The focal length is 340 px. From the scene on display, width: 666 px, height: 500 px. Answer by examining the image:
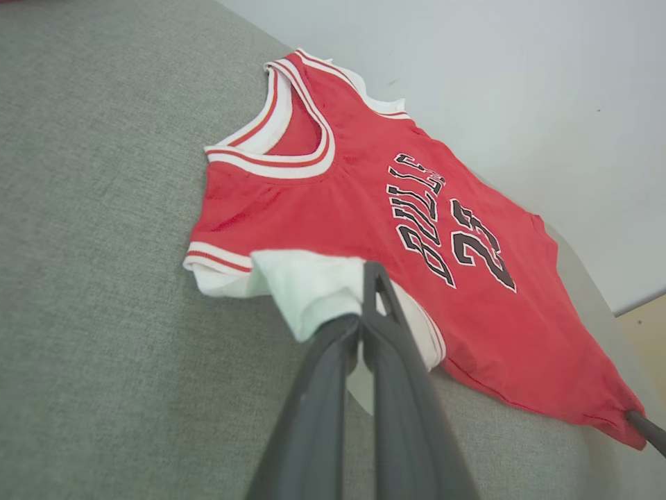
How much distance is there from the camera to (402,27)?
0.553 m

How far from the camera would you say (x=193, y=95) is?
243 millimetres

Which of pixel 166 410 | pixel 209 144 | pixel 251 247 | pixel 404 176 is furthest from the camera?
pixel 404 176

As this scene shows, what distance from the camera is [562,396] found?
0.283m

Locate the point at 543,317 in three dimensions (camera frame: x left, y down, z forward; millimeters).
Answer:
(-217, 69, 324)

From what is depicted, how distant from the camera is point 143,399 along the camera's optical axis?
140 mm

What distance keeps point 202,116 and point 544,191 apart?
2.691 ft

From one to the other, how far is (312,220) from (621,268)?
1.220 metres

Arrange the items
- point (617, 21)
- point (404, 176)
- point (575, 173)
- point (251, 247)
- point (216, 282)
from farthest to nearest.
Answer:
point (575, 173), point (617, 21), point (404, 176), point (251, 247), point (216, 282)

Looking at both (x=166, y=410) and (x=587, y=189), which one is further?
(x=587, y=189)

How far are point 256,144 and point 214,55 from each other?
10.9cm

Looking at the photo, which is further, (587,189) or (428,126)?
(587,189)

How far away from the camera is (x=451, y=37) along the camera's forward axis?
1.848ft

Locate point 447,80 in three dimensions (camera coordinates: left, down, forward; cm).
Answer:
(-21.2, -31.3, 61.1)

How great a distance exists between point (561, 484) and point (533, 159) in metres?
0.673

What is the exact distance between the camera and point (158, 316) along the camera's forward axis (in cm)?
15.8

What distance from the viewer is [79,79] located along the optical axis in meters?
0.201

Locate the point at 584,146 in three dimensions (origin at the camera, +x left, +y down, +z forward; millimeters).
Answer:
(-556, -231, 699)

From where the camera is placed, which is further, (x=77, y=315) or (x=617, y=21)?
(x=617, y=21)

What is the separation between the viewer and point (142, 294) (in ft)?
0.524

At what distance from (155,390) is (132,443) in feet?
0.069

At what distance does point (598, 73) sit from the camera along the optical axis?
1.948ft

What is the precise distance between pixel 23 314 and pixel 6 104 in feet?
0.367
